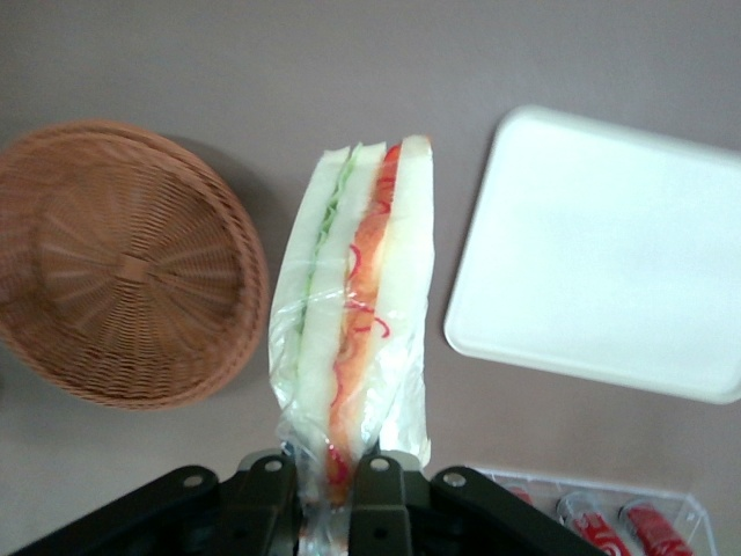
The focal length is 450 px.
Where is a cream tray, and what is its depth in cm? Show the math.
Location: (608, 249)
Opposite edges: (588, 379), (637, 130)
Apparent size = √((637 − 588)² + (379 − 130)²) = 254 px
Physical size ≈ 28.2 cm
Distance from the camera = focal length × physical size / apparent size = 450 × 28.2 / 254 = 50.0 cm
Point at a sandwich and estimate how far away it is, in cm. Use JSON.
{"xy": [357, 304], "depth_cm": 14.1}
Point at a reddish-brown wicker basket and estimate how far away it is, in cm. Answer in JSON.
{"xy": [122, 264], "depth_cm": 47.4}
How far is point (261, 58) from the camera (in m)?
0.428
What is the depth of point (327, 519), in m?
0.120
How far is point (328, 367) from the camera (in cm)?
13.3
